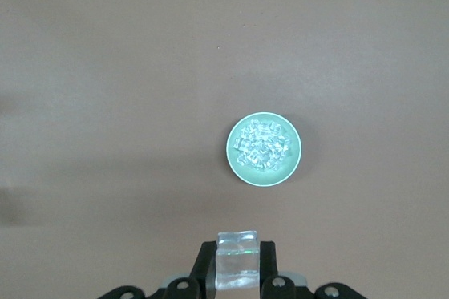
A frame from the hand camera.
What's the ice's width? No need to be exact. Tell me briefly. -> Roughly 10 cm.
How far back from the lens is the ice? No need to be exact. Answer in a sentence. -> The ice sits about 58 cm away.
